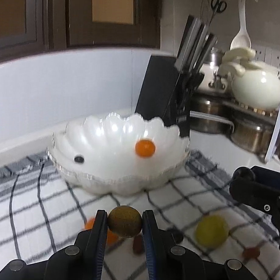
depth from camera for the black knife block at (166, 94)
Don't use digits. -> forty-two centimetres
The cream teapot at (256, 90) or the small brownish-yellow fruit at (125, 221): which one is farther away from the camera? -> the cream teapot
What's the minimum gripper opening that fits around the small orange fruit at (145, 148)? Don't use digits. -> five centimetres
